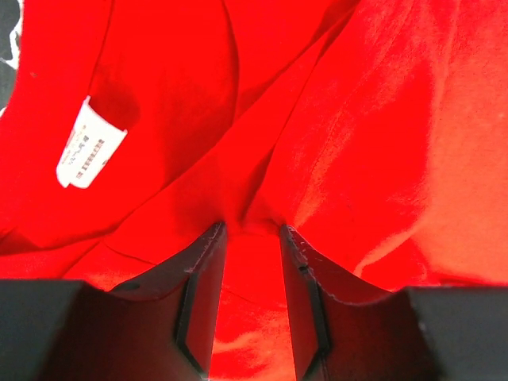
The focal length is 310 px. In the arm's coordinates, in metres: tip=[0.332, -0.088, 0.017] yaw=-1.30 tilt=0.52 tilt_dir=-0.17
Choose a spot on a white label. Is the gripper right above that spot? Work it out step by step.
White label: pixel (94, 140)
Spot straight below the gripper: (249, 230)
Error right in the image ~ -0.058 m
Error up in the image ~ 0.051 m
Image right, in the arm's axes = (cos(yaw), sin(yaw)) = (cos(-1.30), sin(-1.30)) = (0.267, -0.964)
Image up, in the arm's axes = (-sin(yaw), cos(yaw)) = (0.964, 0.267)
Move = error right * image right + error up * image up = -0.058 * (0.267, -0.964) + 0.051 * (0.964, 0.267) = (0.034, 0.070) m
Goal = tip + move = (0.332, -0.088) + (0.034, 0.070) = (0.366, -0.018) m
Distance to move = sqrt(0.034**2 + 0.070**2) = 0.078 m
Lined up (within 0.02 m)? 0.078 >= 0.02, so no
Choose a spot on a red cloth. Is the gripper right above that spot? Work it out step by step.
Red cloth: pixel (344, 121)
Spot straight below the gripper: (249, 230)
Error right in the image ~ 0.044 m
Error up in the image ~ 0.052 m
Image right, in the arm's axes = (cos(yaw), sin(yaw)) = (cos(-1.30), sin(-1.30)) = (0.267, -0.964)
Image up, in the arm's axes = (-sin(yaw), cos(yaw)) = (0.964, 0.267)
Move = error right * image right + error up * image up = 0.044 * (0.267, -0.964) + 0.052 * (0.964, 0.267) = (0.062, -0.029) m
Goal = tip + move = (0.332, -0.088) + (0.062, -0.029) = (0.394, -0.117) m
Distance to move = sqrt(0.062**2 + (-0.029)**2) = 0.068 m
Lined up (within 0.02 m)? 0.068 >= 0.02, so no
